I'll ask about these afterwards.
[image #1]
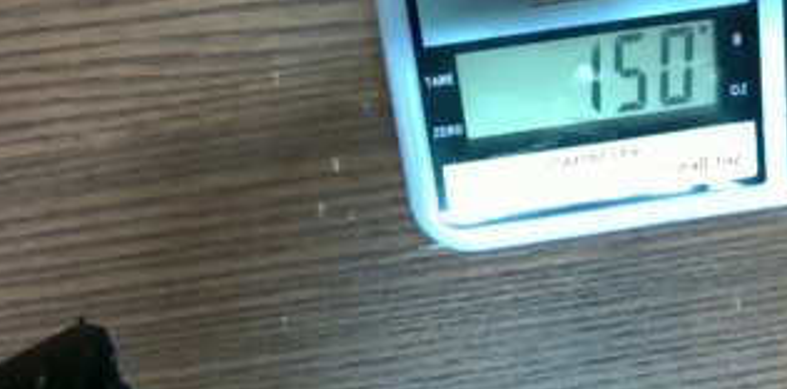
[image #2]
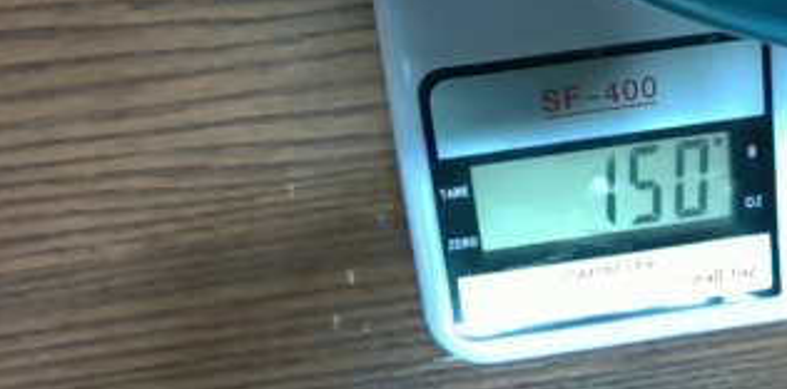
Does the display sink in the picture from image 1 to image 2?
yes
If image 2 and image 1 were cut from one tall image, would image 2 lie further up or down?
up
